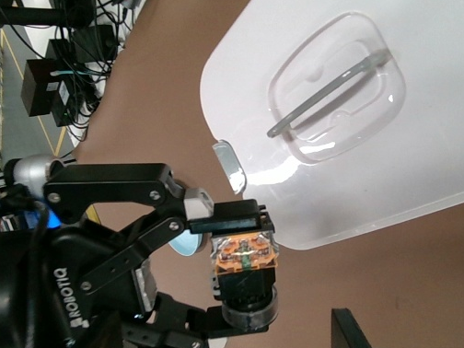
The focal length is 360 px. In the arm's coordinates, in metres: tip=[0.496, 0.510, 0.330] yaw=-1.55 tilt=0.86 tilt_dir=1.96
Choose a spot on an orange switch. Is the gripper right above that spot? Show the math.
Orange switch: pixel (245, 256)
Going straight down, the gripper lands at: (404, 200)
Offset right in the picture ≈ -0.026 m
Offset up in the picture ≈ 0.004 m
Picture right, in the arm's axes = (cos(yaw), sin(yaw)) = (cos(-1.55), sin(-1.55)) = (0.021, -1.000)
Picture up, in the arm's axes = (-sin(yaw), cos(yaw)) = (1.000, 0.021)
Move = offset right × picture right + offset up × picture up = -0.026 × (0.021, -1.000) + 0.004 × (1.000, 0.021) = (0.003, 0.026) m
Target = tip + move = (0.496, 0.510) + (0.003, 0.026) = (0.499, 0.536) m
Length of the move = √(0.003² + 0.026²) = 0.026 m
Lined up (within 0.02 m)? 0.026 ≥ 0.02, so no
